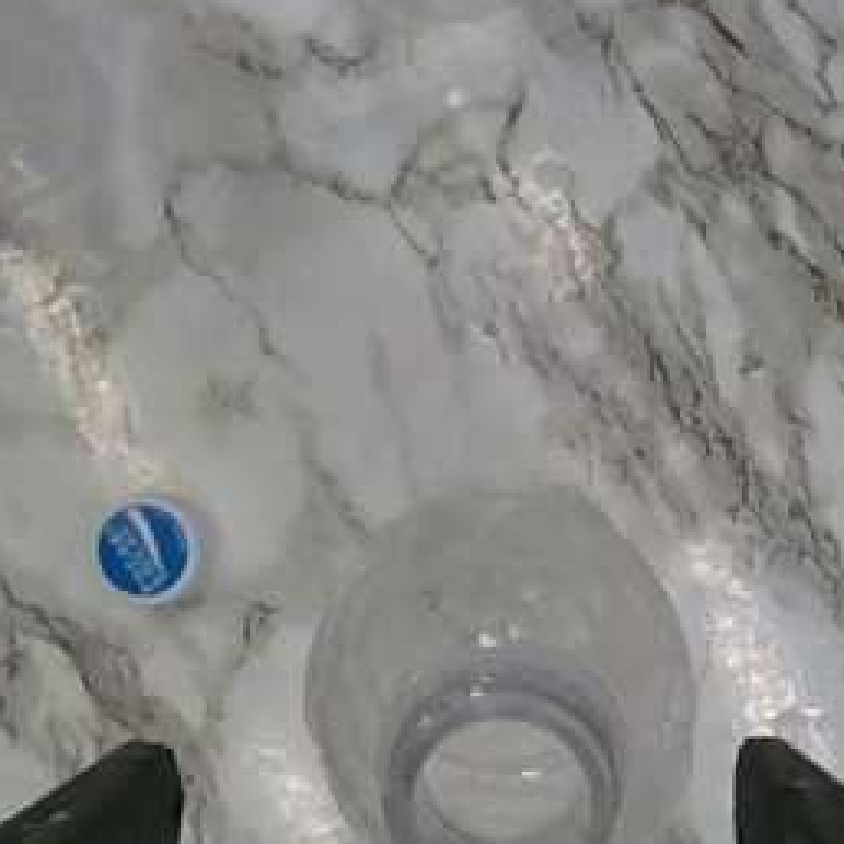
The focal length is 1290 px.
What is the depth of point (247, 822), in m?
0.362
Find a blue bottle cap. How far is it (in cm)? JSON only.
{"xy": [149, 540], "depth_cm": 34.9}
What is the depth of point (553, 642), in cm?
35.5
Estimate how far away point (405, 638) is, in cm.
35.6
